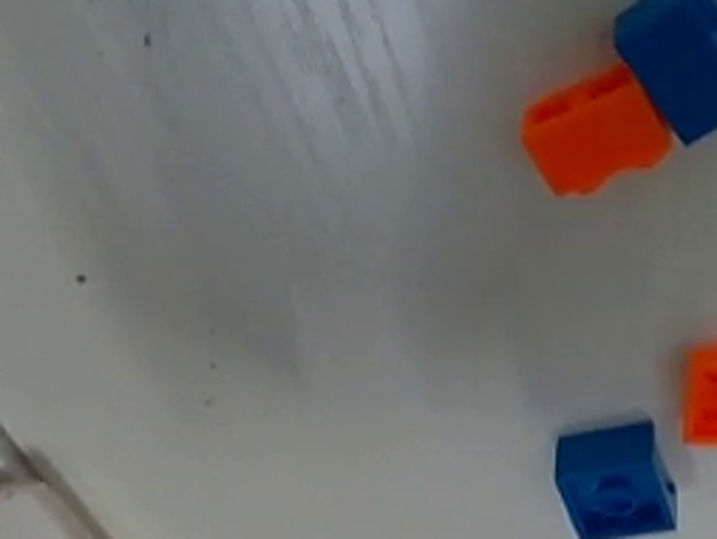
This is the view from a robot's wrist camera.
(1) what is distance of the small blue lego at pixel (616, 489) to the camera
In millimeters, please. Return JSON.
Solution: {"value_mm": 172}
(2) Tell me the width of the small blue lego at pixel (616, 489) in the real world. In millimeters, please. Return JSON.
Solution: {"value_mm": 17}
